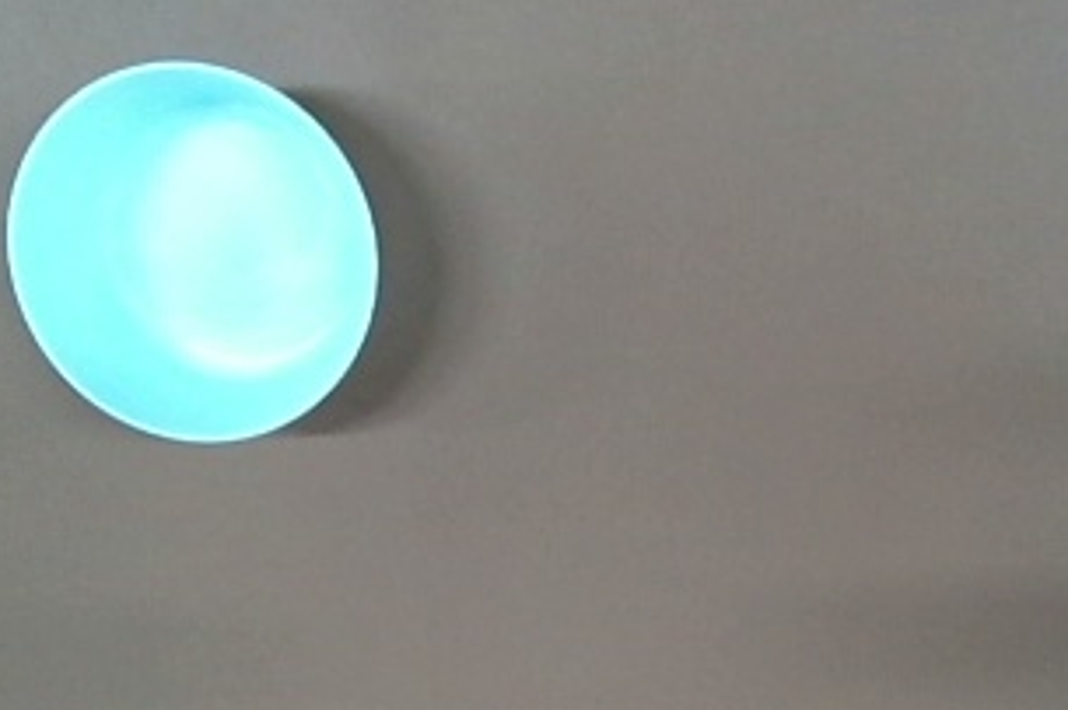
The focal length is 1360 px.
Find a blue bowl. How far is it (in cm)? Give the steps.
Location: (187, 232)
Edges: (192, 64), (192, 438)
Size in pixels = 438 - 64 = 374 px
Actual size ~ 11.9 cm
Depth = focal length * actual size / size in pixels = 1360 * 11.9 / 374 = 43.3 cm
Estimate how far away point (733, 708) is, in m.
0.498
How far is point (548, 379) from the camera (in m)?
0.470
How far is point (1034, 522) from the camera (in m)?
0.472
